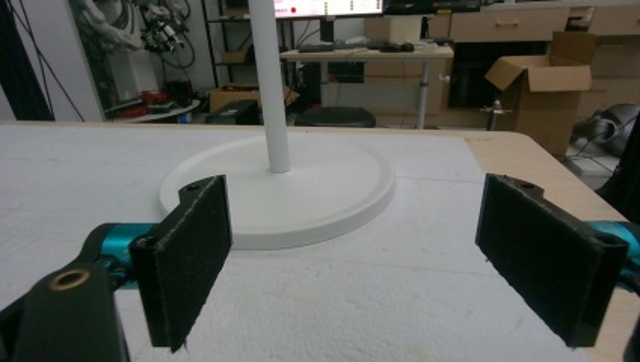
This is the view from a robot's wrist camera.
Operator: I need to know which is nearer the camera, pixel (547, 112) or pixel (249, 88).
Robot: pixel (547, 112)
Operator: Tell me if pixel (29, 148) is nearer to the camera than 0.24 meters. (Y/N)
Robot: N
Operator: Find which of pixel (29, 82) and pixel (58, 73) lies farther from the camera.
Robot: pixel (58, 73)
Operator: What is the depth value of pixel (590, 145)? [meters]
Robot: approx. 1.93 meters
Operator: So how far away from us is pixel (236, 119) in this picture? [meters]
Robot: approx. 1.67 meters
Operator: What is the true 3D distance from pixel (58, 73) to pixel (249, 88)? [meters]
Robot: approx. 1.30 meters
